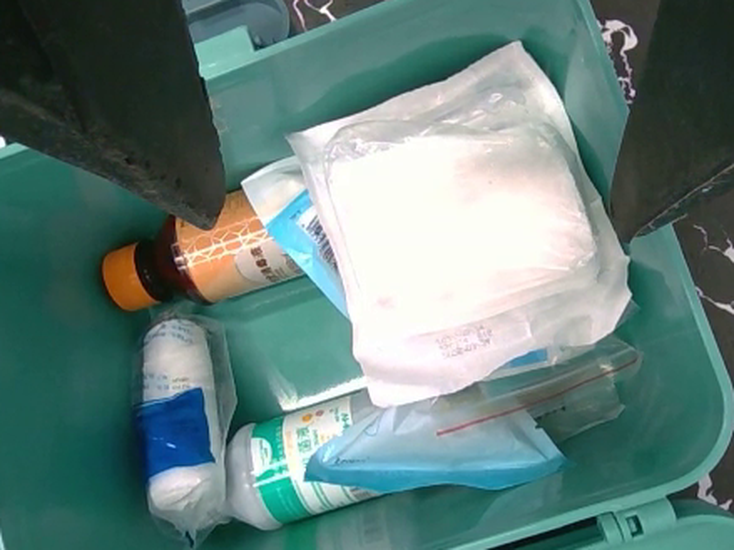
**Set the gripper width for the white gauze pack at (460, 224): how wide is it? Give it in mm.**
88 mm

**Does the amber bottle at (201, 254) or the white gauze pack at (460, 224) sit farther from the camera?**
the amber bottle

